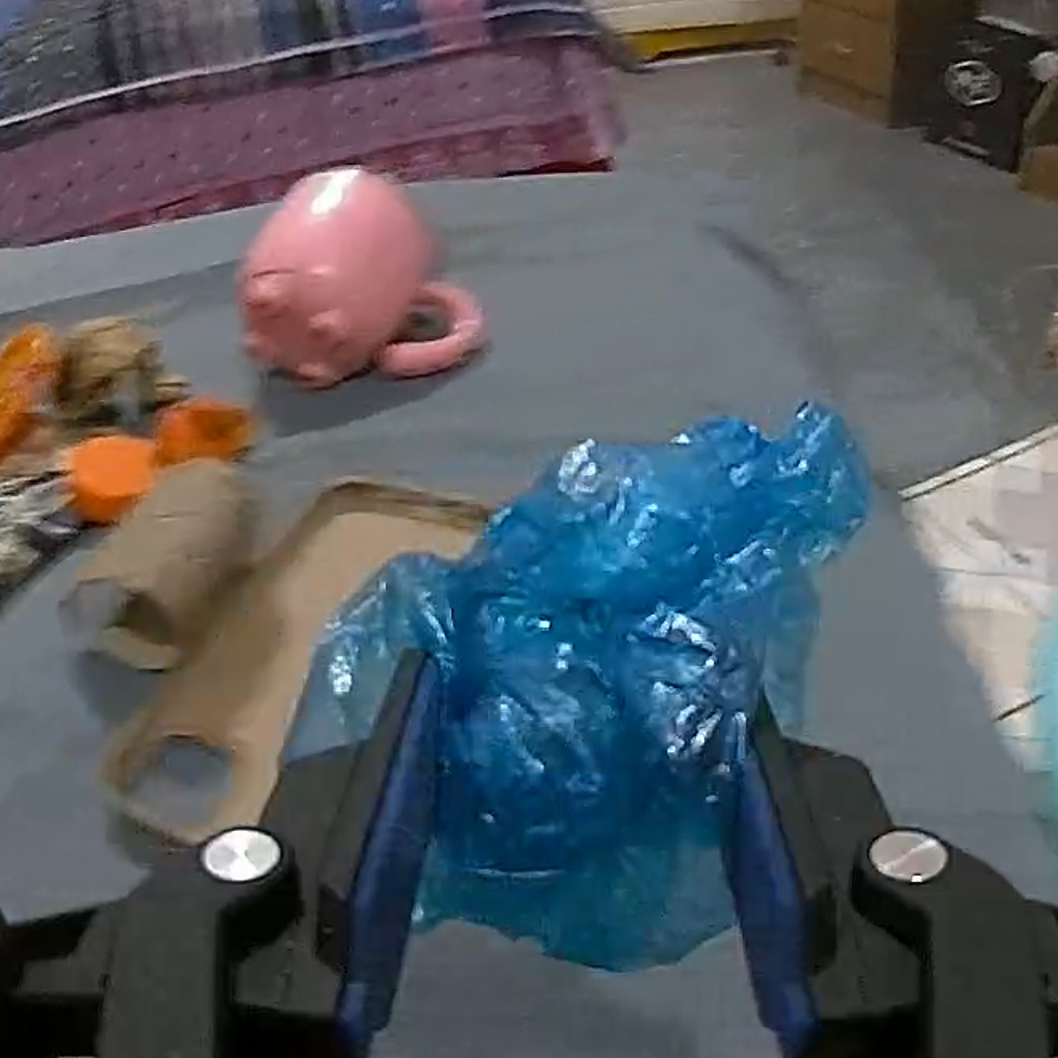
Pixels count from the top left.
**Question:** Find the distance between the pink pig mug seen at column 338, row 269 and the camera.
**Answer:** 38.6 cm

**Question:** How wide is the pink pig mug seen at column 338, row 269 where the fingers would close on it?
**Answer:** 8.3 cm

